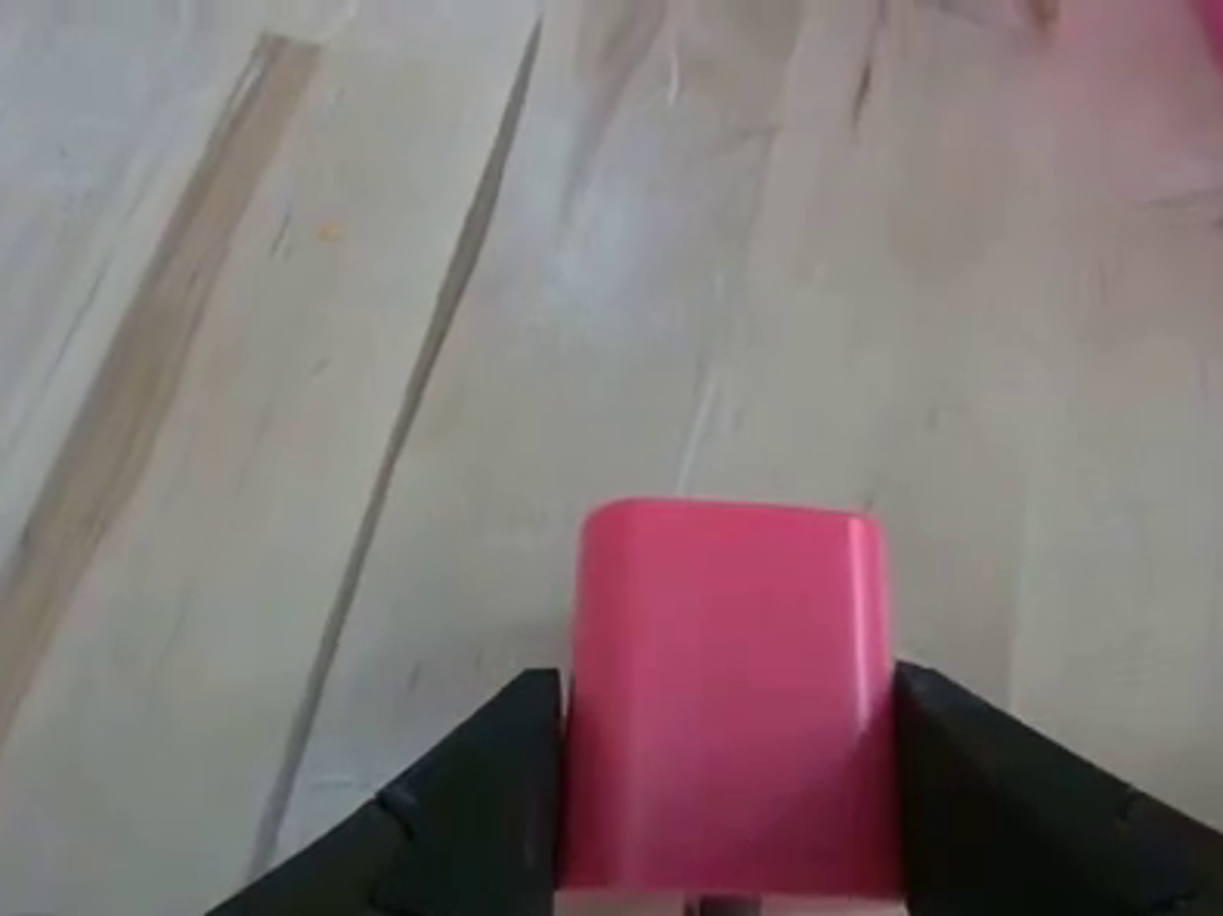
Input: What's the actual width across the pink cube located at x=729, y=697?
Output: 3.0 centimeters
